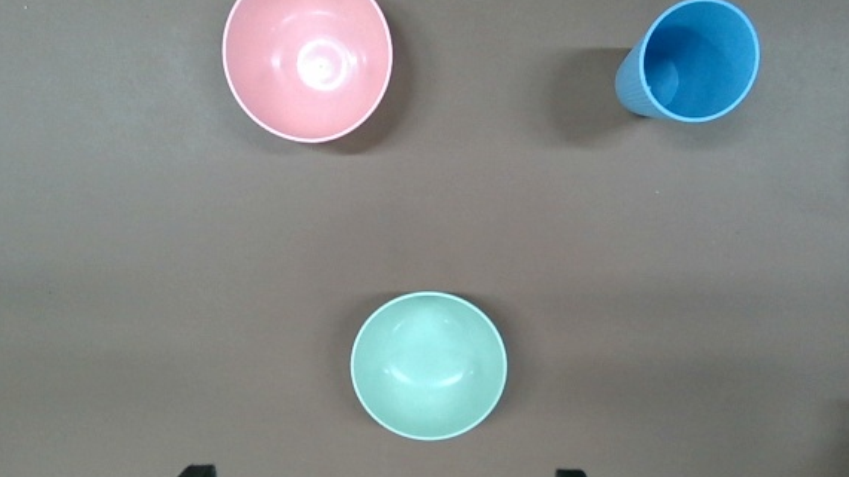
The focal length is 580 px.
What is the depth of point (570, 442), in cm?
56.4
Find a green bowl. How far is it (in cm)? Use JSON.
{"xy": [430, 360], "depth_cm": 54.9}
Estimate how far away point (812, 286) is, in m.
0.53
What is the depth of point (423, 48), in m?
0.50
